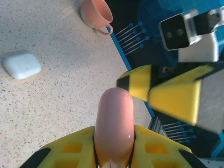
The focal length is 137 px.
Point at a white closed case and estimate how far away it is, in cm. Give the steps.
Position in the image: (22, 65)
Endpoints: (17, 54), (27, 77)
Span in pixels = √((27 − 17)² + (77 − 54)²) = 25 px
True span ≈ 4.3 cm
Depth = focal length × true span ÷ span in pixels = 137 × 4.3 ÷ 25 = 23.6 cm
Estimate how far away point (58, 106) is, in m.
0.293
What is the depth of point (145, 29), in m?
0.621
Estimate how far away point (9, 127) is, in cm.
21.3
